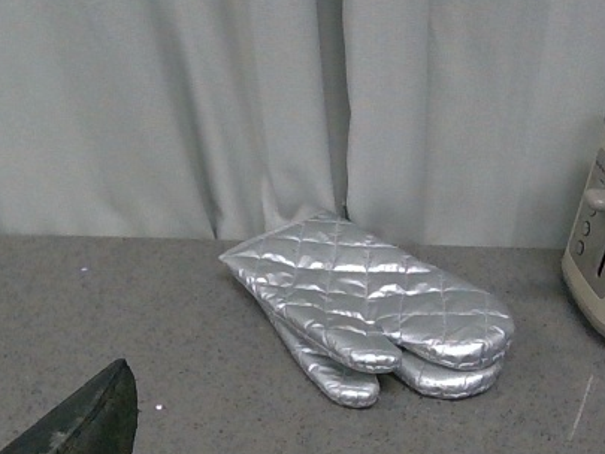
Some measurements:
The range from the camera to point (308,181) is 655 mm.
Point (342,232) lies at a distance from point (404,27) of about 210 mm.
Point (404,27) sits 550 mm from the camera.
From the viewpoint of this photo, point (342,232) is 632 mm away.
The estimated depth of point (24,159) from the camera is 660 mm.
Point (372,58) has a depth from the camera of 561 mm.
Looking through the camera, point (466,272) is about 645 mm away.
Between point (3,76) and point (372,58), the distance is 369 mm.
